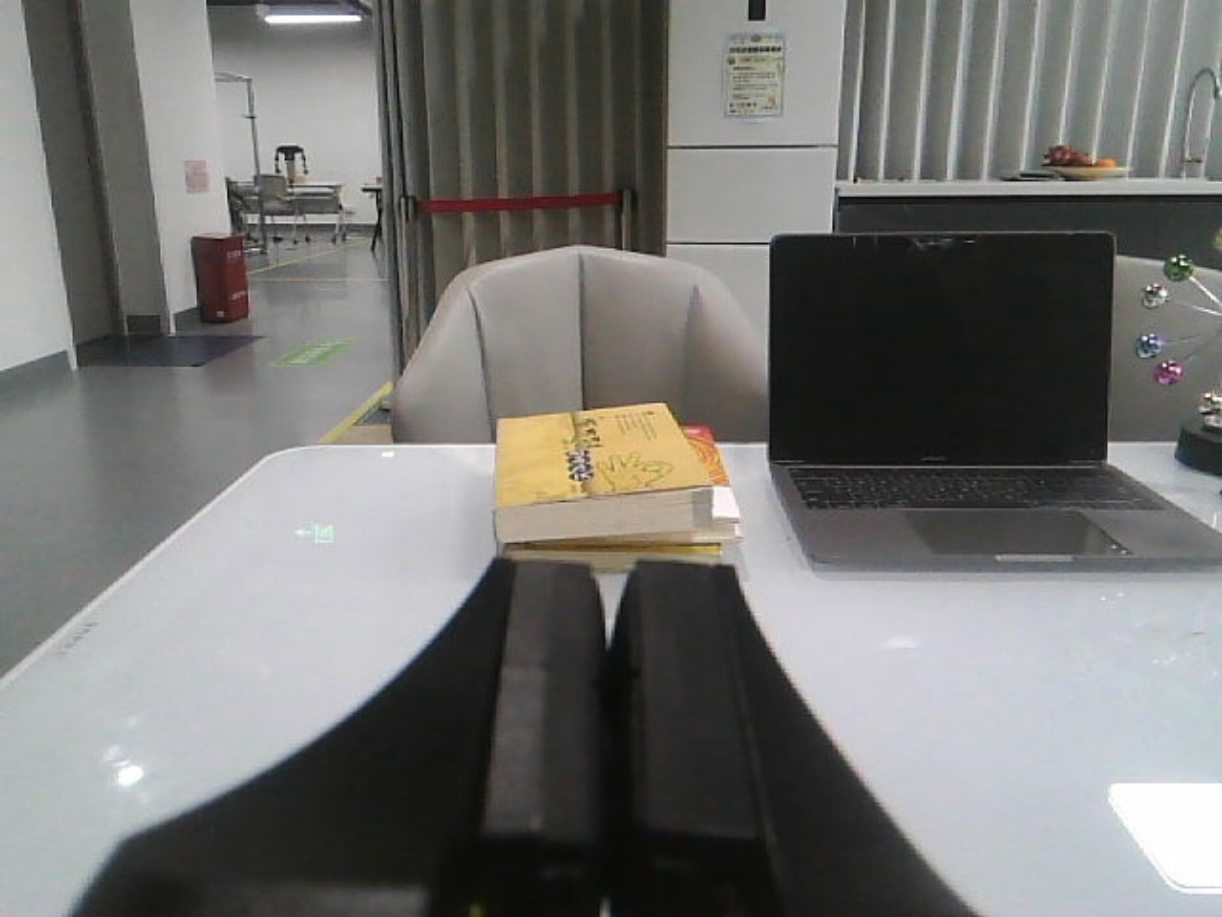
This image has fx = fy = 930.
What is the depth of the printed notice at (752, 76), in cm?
326.3
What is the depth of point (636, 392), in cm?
123.8
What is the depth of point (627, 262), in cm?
125.2
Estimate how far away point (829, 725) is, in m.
0.479
